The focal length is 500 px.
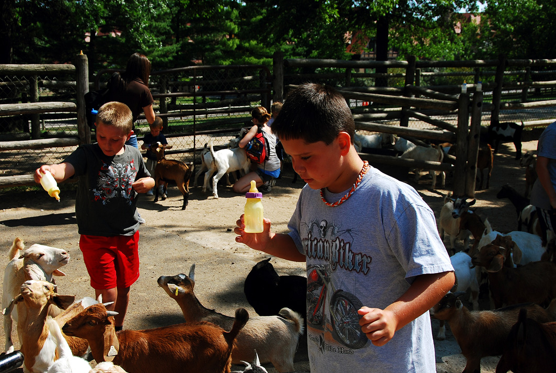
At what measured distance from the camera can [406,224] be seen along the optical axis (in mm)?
1621

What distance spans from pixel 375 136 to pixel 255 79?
341cm

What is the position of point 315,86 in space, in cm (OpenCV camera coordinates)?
(13, -34, 176)

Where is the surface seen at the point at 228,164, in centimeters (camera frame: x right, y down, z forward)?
(-91, -40, 918)

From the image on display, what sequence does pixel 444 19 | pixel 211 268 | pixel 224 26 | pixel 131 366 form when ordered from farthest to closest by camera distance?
pixel 224 26, pixel 444 19, pixel 211 268, pixel 131 366

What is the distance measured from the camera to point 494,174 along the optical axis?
36.2 ft

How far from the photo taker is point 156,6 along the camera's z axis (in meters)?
25.4

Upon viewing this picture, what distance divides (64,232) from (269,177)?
400cm

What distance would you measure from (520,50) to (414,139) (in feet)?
87.3

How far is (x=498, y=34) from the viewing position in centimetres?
3721

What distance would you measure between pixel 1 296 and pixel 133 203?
200 cm

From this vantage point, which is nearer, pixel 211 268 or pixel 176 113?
pixel 211 268

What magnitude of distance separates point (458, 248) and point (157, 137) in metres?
5.06

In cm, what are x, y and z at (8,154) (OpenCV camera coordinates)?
(-724, -86, 1322)

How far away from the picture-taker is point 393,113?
12491mm

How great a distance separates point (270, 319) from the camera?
3.58m

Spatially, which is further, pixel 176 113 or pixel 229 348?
pixel 176 113

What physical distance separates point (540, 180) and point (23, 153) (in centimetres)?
1263

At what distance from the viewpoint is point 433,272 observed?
1.56 meters

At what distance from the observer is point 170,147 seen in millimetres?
9105

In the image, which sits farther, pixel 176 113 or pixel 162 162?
pixel 176 113

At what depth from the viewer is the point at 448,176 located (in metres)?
10.8

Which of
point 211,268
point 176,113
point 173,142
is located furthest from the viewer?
point 173,142
